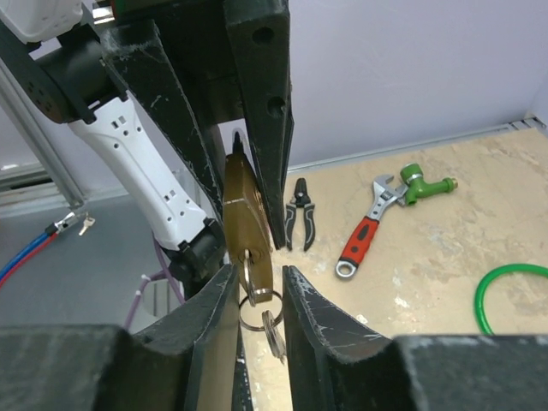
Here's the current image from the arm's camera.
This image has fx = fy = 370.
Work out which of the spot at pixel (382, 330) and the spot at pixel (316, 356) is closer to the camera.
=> spot at pixel (316, 356)
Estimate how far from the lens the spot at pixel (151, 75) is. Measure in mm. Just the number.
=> 139
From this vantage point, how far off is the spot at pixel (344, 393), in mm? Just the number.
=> 50
